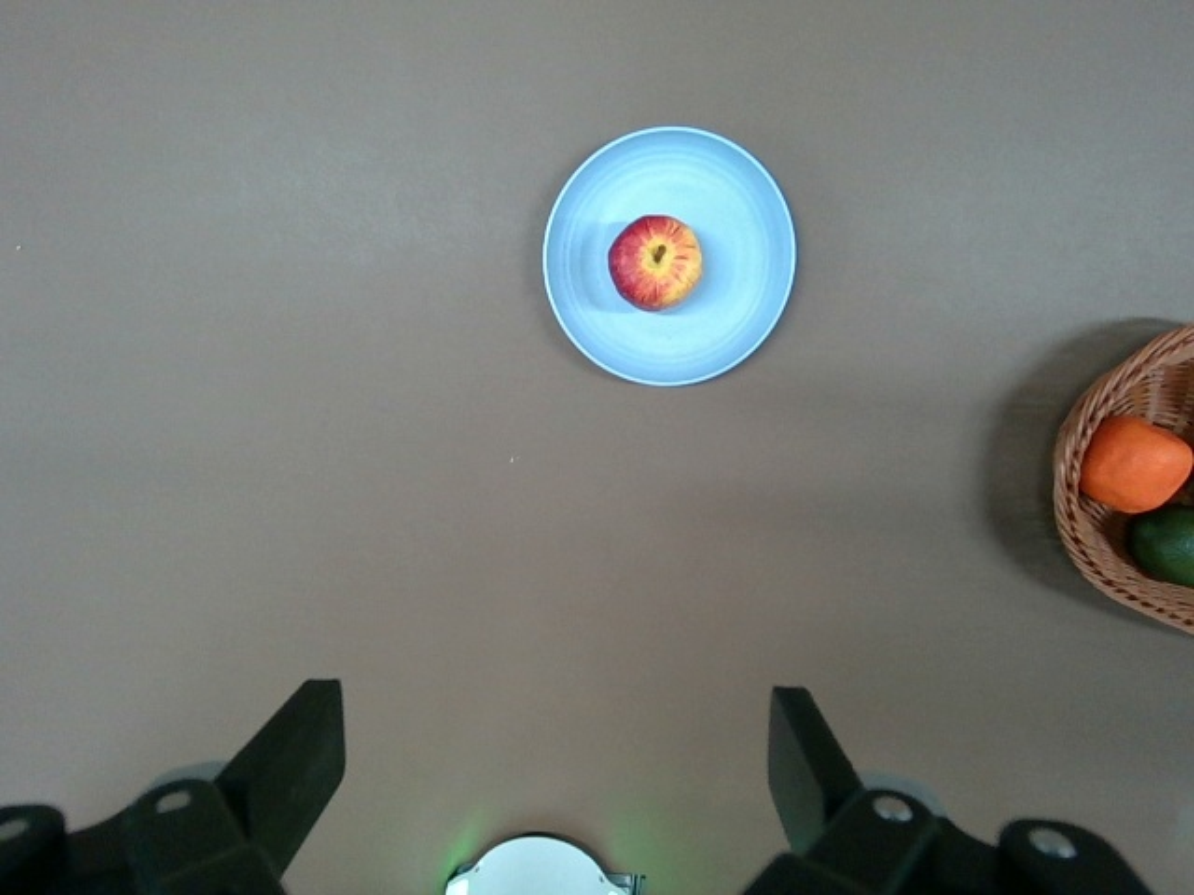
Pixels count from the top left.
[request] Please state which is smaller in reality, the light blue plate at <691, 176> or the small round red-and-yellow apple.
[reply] The small round red-and-yellow apple.
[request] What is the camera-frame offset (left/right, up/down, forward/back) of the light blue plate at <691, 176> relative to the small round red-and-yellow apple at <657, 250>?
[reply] Right 3.0 cm, up 7.1 cm and forward 4.0 cm.
